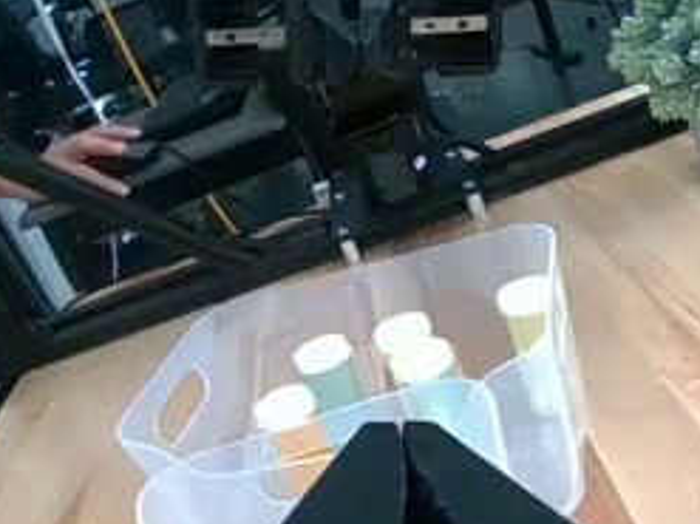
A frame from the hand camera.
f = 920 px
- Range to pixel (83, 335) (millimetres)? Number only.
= 771
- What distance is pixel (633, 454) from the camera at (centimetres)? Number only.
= 38.4
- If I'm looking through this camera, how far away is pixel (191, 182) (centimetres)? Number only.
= 110.0
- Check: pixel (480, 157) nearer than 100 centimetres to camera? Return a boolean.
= true
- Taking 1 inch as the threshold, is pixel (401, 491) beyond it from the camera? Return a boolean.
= true
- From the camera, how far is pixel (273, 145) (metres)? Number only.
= 1.102
